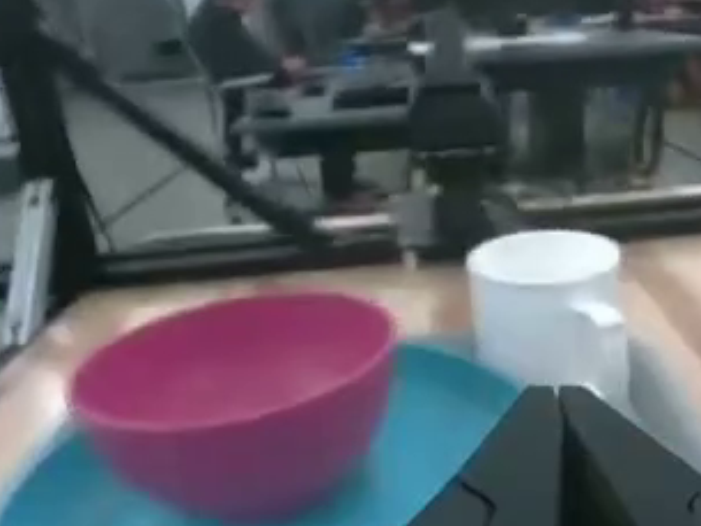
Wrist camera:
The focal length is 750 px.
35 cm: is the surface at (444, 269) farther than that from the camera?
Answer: Yes.
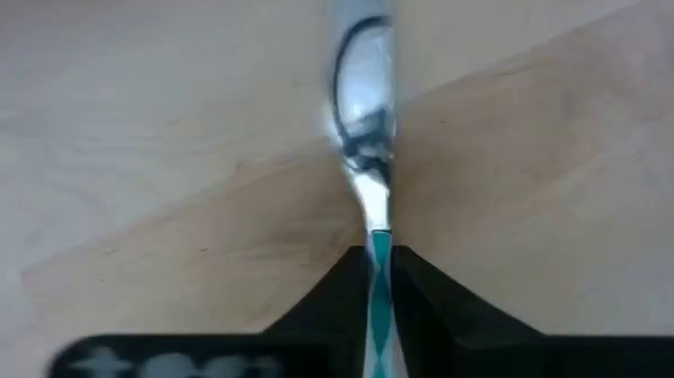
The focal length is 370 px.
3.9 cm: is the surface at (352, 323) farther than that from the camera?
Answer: Yes.
